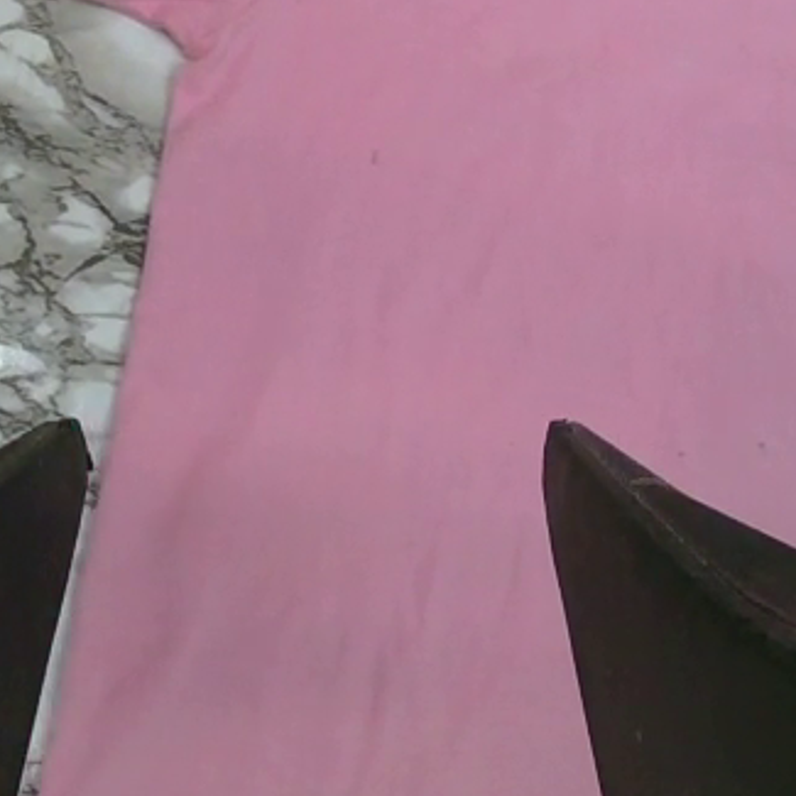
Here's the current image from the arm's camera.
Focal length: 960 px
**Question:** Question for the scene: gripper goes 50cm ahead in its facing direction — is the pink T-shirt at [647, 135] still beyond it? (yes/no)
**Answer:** No.

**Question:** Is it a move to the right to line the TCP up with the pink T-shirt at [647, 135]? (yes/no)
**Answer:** Yes.

